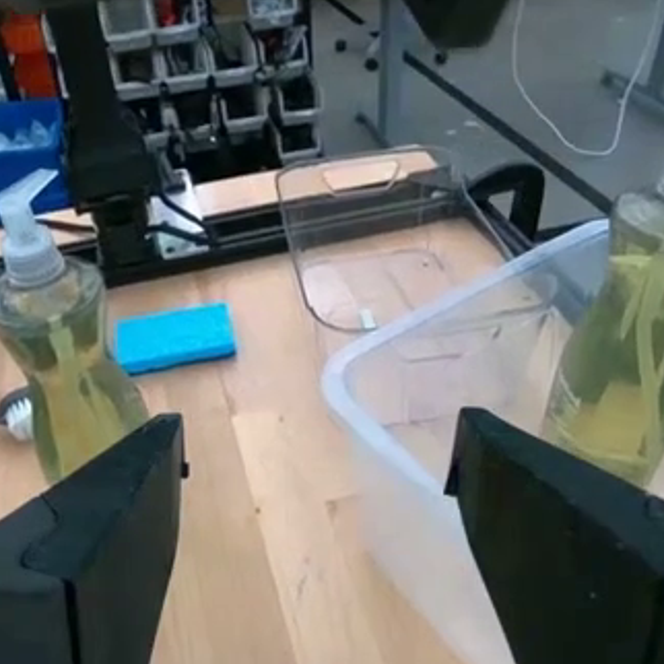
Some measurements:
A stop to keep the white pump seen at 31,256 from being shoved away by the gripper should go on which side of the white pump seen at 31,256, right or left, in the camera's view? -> left
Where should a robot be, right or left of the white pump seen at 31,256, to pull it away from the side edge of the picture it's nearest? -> right
